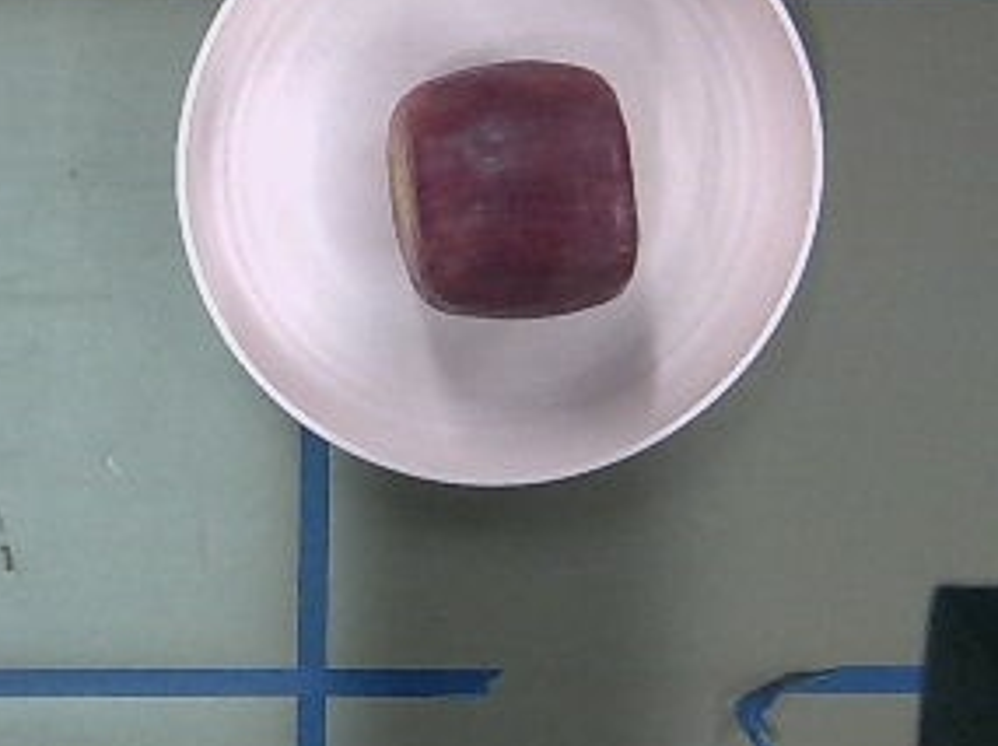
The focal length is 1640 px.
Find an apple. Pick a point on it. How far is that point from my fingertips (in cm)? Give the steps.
Where the fingertips would meet: pixel (426, 630), depth ≈ 15.9 cm
Apple: pixel (516, 187), depth ≈ 43.9 cm
Ahead = object depth - fingertip depth = 43.9 - 15.9 = 28.0 cm
Right of the fingertips ≈ 4.4 cm
Down from the fingertips ≈ -5.1 cm
Distance = √(ahead² + right² + down²) = √(28.0² + 4.4² + (-5.1)²) = 28.8 cm
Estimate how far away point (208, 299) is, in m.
0.496
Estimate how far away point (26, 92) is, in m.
0.515
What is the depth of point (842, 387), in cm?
53.6
